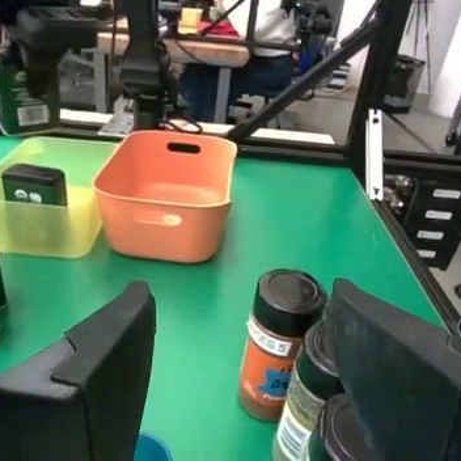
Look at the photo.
After going 7.2 inches forward, am I still short of the dark lid at [291, 296]? Yes or no?
No.
Is the dark-lidded jar at [314, 380] less than 10 inches away from the gripper tips or not? Yes or no?
Yes.
How much lateral travel brings the tool tip in line with the dark lid at [291, 296] (inches)?
right: 1.8
